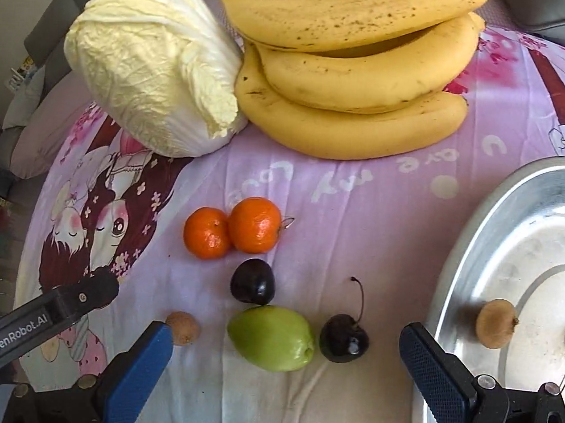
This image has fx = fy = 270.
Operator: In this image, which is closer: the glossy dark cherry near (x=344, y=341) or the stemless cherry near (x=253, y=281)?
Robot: The glossy dark cherry.
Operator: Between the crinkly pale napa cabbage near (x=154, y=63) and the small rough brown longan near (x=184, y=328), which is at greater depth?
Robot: The small rough brown longan.
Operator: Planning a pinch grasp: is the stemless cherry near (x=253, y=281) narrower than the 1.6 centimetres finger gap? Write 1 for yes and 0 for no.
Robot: 0
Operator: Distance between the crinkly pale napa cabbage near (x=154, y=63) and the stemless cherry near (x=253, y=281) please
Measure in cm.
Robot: 14.3 centimetres.
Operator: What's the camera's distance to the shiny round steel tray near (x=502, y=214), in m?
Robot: 0.114 metres.
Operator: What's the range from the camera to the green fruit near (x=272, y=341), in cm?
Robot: 14.2 centimetres.
